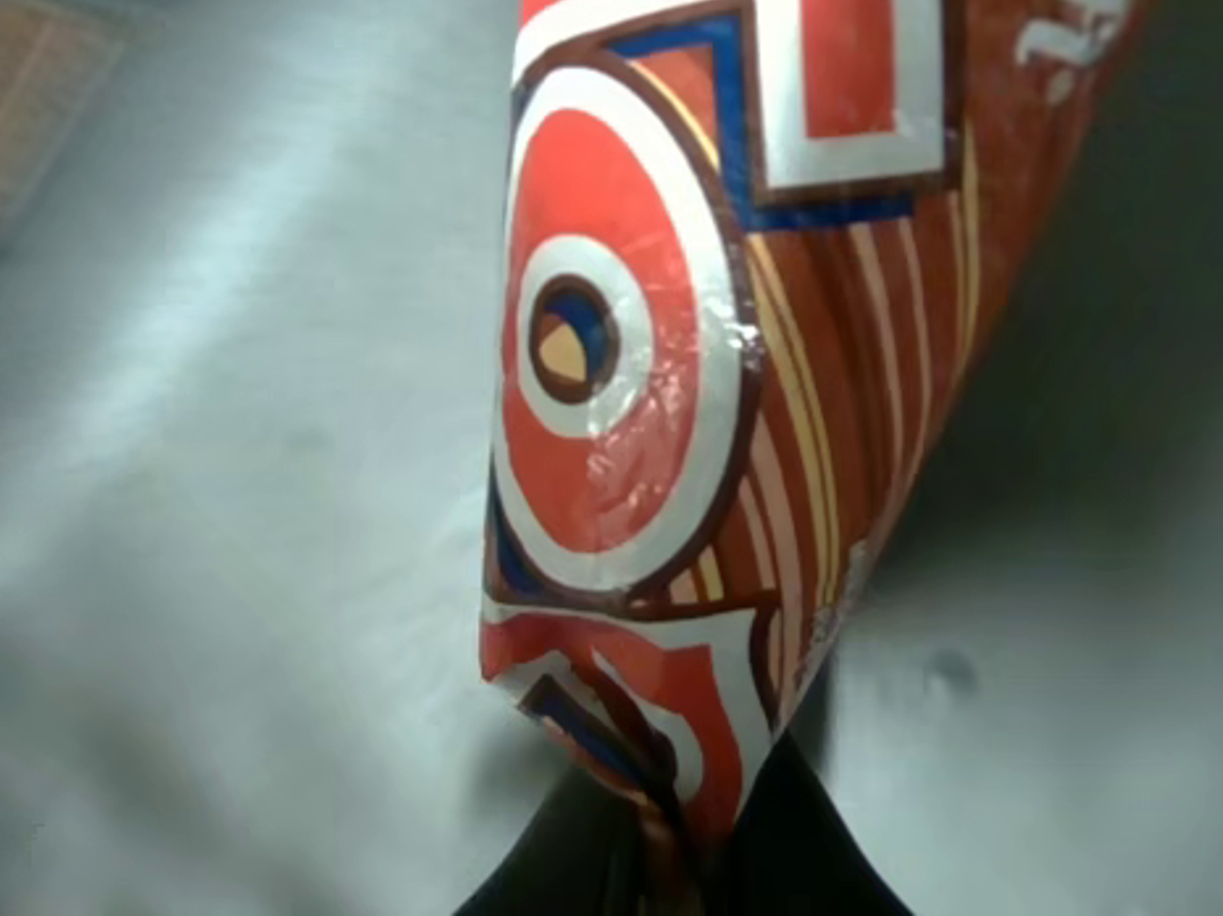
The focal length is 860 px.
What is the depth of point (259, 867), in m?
0.13
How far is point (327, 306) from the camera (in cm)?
10.0
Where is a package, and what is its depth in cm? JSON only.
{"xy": [803, 127], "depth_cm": 5.3}
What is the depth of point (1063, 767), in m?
0.10
